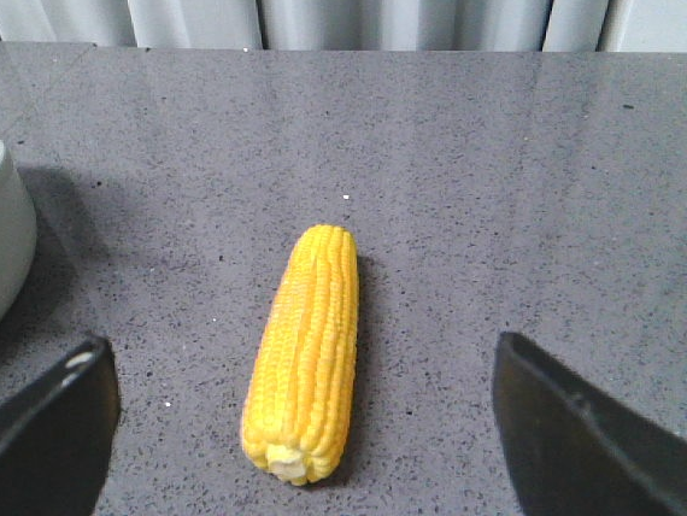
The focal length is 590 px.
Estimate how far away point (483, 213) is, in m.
0.426
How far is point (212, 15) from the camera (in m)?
0.645
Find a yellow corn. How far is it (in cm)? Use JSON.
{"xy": [299, 392], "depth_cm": 27.3}
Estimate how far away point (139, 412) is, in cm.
32.5
